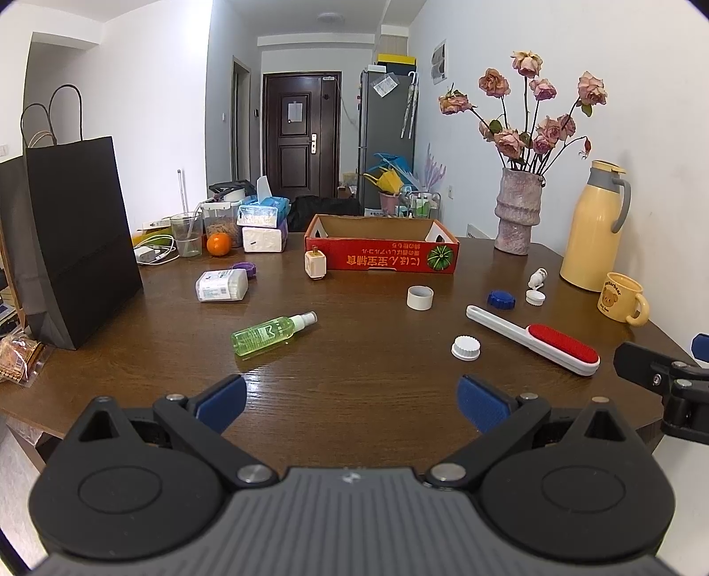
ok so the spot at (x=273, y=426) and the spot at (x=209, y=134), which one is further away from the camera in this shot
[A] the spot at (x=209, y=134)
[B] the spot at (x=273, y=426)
[A] the spot at (x=209, y=134)
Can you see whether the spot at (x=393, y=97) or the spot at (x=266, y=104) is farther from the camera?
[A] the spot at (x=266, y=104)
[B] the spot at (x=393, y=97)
[A] the spot at (x=266, y=104)
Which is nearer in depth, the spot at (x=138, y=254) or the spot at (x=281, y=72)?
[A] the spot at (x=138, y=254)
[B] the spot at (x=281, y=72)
[A] the spot at (x=138, y=254)
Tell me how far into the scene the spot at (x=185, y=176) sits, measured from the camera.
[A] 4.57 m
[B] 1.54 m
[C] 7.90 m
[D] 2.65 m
[D] 2.65 m
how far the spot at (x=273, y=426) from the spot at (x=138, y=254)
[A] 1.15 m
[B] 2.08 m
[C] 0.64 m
[C] 0.64 m
